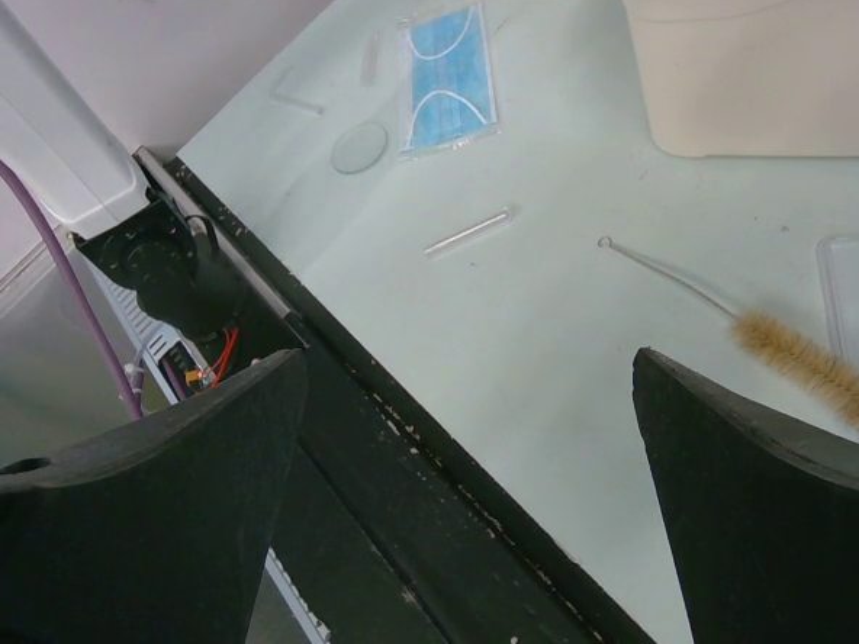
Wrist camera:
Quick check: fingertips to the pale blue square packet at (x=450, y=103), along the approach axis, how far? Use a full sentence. The axial distance from the jaws to the pale blue square packet at (x=450, y=103) is 39.4 cm.
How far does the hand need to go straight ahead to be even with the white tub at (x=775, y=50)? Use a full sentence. Along the gripper's pointing direction, the white tub at (x=775, y=50) lies ahead of the fingertips by 21.9 cm.
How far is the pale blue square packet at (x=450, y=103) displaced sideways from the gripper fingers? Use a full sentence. With respect to the gripper tips, the lateral displacement of the pale blue square packet at (x=450, y=103) is 1.8 cm left.
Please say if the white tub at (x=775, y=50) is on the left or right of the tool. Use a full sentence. The white tub at (x=775, y=50) is positioned to the gripper's right.
